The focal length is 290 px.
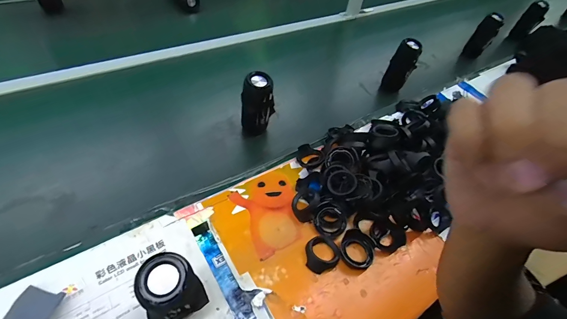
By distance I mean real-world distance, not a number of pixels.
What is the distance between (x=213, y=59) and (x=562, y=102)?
0.931 meters

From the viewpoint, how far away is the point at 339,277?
512 millimetres

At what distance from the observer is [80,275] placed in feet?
1.523

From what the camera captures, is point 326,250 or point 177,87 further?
point 177,87

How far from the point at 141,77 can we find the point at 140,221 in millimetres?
567

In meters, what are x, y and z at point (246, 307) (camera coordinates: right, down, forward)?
(-0.058, 0.233, 0.461)

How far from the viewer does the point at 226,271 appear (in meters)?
0.493

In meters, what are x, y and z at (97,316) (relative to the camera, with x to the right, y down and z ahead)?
(-0.274, 0.232, 0.432)

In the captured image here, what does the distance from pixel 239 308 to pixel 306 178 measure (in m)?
0.274

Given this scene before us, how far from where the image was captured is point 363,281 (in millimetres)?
511

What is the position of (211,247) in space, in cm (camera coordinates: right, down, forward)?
(-12.8, 15.6, 51.7)

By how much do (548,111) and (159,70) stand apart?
3.203 feet

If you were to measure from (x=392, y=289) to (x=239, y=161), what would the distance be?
0.444 m

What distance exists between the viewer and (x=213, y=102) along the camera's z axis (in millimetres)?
980

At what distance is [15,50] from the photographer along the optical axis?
0.935m

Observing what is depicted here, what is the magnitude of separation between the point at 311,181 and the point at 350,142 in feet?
0.400

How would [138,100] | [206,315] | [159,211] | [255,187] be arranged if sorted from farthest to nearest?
[138,100] > [255,187] > [159,211] > [206,315]

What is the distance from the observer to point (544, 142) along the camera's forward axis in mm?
130

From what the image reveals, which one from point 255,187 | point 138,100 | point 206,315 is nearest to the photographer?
point 206,315

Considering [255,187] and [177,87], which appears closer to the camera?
[255,187]

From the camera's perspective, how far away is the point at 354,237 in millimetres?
541

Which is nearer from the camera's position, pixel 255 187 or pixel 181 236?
pixel 181 236

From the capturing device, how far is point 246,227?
546mm
